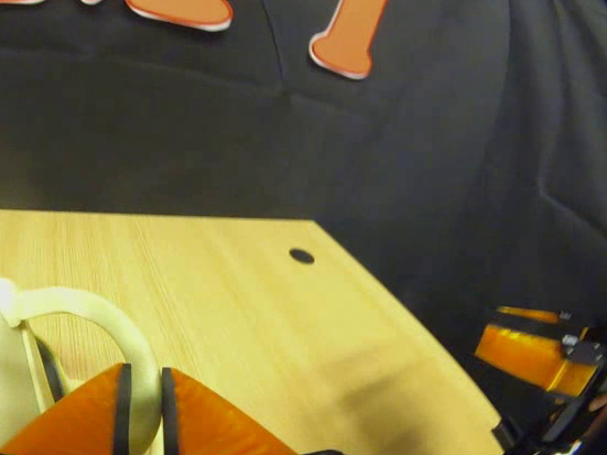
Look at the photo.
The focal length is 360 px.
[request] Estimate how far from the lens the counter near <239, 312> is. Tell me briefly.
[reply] The camera sees the counter near <239, 312> at a depth of 469 millimeters.
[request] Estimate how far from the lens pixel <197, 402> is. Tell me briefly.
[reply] The camera sees pixel <197, 402> at a depth of 114 millimeters.
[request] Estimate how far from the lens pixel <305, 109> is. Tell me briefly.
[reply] The camera sees pixel <305, 109> at a depth of 610 millimeters.
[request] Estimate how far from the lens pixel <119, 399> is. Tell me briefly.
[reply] The camera sees pixel <119, 399> at a depth of 102 millimeters.
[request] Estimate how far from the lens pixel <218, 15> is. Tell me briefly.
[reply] The camera sees pixel <218, 15> at a depth of 413 millimeters.
